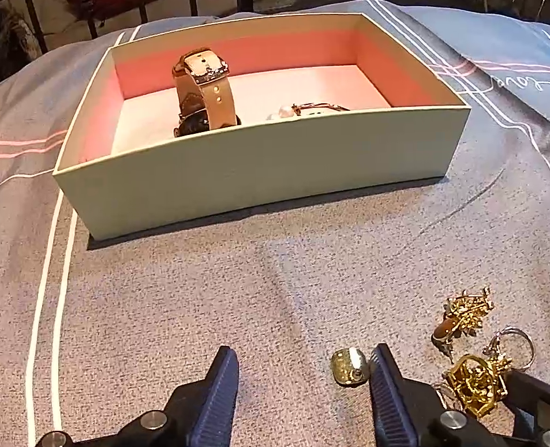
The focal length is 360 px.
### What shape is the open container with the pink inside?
It is rectangular.

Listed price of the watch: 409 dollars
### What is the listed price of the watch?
The watch is listed at 409 dollars.

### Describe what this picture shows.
An open box with a watch and a small piece of jewellery in it sits on a grey striped cloth, with some gold-coloured pieces near the dark gripper fingers in front.

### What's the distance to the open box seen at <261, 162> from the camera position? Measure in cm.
15.4 centimetres

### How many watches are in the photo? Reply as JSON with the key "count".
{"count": 1}

